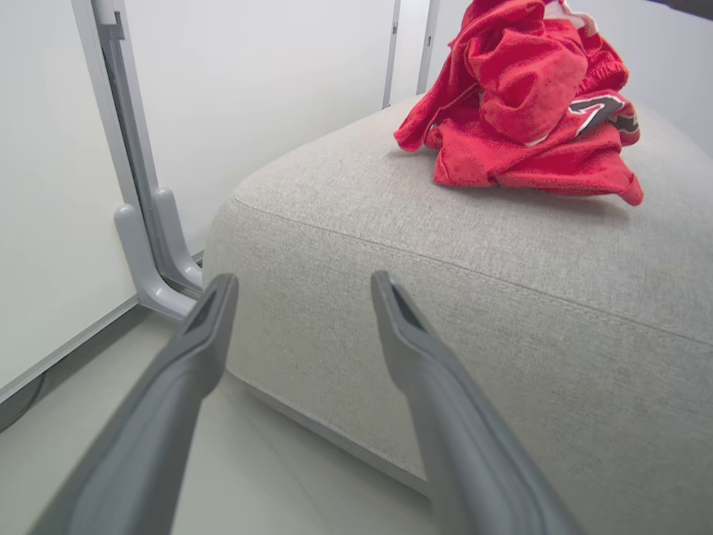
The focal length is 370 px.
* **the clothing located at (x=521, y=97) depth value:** 28.3 cm
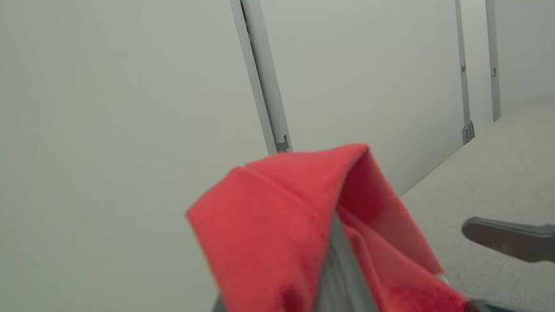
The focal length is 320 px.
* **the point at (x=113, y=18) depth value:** 52.9 cm
